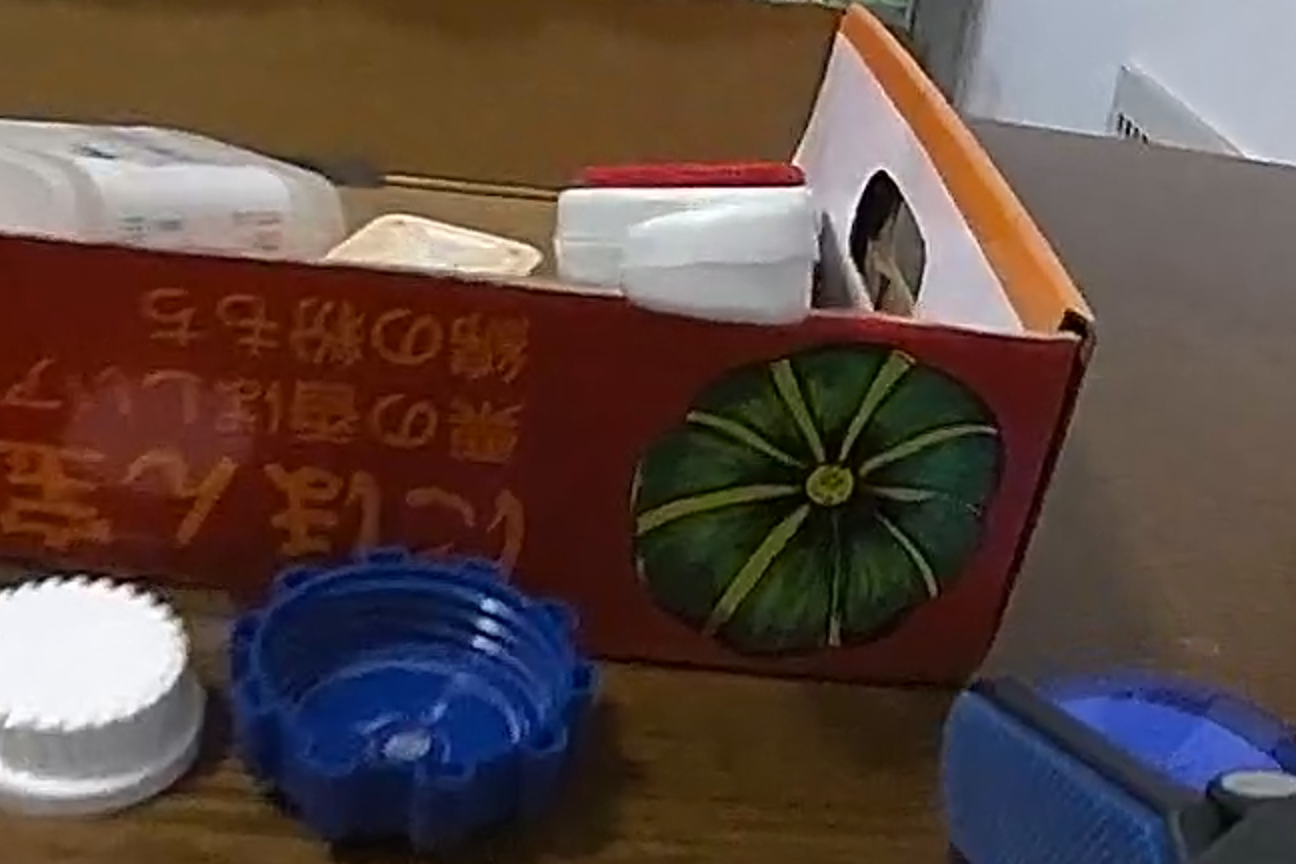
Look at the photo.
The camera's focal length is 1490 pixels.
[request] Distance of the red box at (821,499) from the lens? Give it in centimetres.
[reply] 22.9 cm
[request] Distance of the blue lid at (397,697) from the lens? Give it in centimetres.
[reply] 22.0 cm
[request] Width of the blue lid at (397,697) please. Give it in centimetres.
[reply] 5.0 cm
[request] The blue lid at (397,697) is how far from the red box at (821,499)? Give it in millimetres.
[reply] 73 mm
